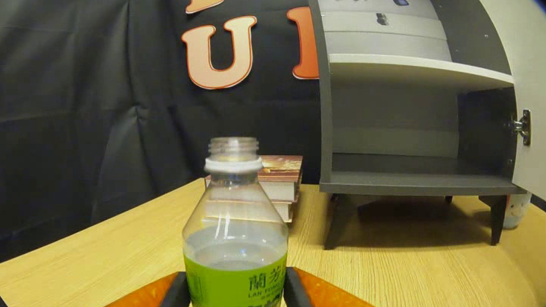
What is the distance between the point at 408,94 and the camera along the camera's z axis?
1.720 ft

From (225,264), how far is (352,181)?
311 millimetres

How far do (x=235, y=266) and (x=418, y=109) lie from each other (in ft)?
1.989

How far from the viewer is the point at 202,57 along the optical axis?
0.835m

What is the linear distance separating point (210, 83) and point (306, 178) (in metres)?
0.519

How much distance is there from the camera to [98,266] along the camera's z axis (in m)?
0.281

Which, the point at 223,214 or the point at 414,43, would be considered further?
the point at 414,43

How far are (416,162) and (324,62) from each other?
0.341 metres

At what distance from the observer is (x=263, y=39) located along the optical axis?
76.1 centimetres

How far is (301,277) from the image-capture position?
12.7cm

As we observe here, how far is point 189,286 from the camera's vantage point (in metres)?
0.114

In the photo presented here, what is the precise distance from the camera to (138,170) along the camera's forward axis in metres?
0.896

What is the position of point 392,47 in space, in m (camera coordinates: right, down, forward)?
(0.336, -0.325, 0.543)

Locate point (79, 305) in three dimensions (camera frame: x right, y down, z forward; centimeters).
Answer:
(-24.3, 22.9, 17.6)

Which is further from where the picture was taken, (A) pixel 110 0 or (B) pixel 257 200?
(A) pixel 110 0

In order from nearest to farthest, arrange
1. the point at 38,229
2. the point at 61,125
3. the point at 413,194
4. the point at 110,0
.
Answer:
the point at 413,194 → the point at 38,229 → the point at 61,125 → the point at 110,0

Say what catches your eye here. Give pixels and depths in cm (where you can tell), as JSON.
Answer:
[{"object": "grey cabinet", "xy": [403, 181], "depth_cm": 35.8}, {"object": "clear uncapped bottle", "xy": [236, 252]}, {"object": "wooden table", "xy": [418, 283], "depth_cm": 26.9}]

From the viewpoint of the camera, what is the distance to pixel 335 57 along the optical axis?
324 millimetres
